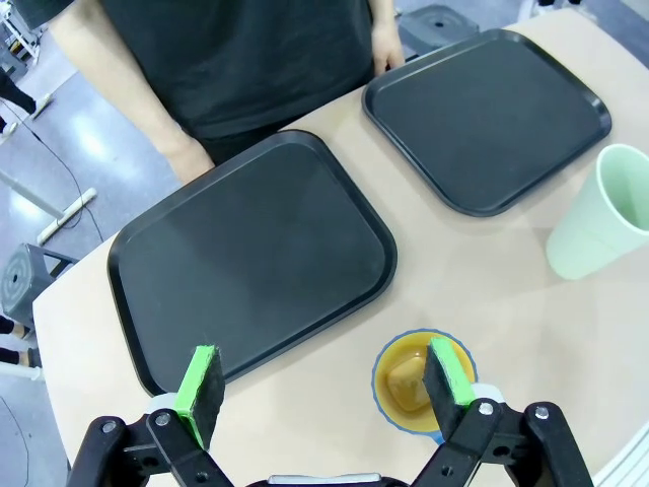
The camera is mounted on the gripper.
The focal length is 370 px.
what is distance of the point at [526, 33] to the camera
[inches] About 20.1 inches
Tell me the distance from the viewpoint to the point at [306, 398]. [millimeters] About 367 millimeters
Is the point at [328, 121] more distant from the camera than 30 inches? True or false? False
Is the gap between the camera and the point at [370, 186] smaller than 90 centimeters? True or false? True
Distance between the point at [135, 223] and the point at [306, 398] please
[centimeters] About 33.4 centimeters
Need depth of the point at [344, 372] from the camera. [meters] About 0.371 meters
